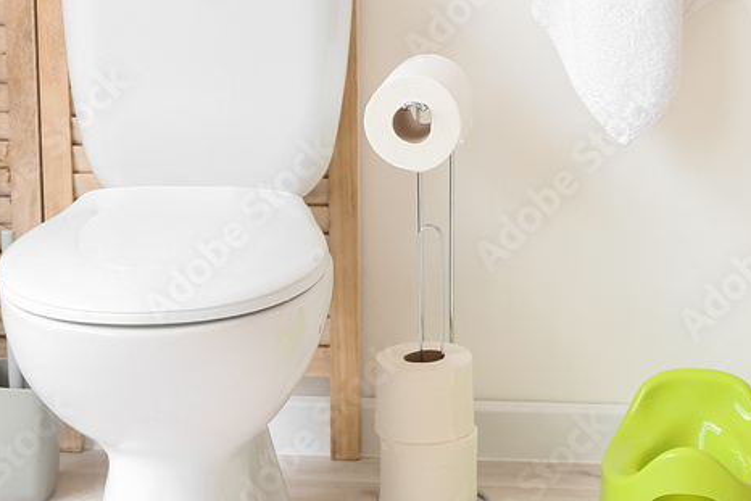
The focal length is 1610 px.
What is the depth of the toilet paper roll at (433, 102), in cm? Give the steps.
Opposite edges: (420, 54), (420, 173)
Real size across the line of sight ≈ 15.3 cm
Size in the image = 173 - 54 = 119 px
Depth = focal length × real size / size in the image = 1610 × 15.3 / 119 = 207.0 cm
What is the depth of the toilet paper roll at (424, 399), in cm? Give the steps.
Opposite edges: (413, 343), (413, 444)
Real size across the line of sight ≈ 13.8 cm
Size in the image = 444 - 343 = 101 px
Depth = focal length × real size / size in the image = 1610 × 13.8 / 101 = 220.0 cm
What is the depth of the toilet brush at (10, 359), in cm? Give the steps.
Opposite edges: (5, 229), (15, 388)
Real size across the line of sight ≈ 22.5 cm
Size in the image = √((15 - 5)² + (388 - 229)²) = 159 px
Depth = focal length × real size / size in the image = 1610 × 22.5 / 159 = 227.8 cm
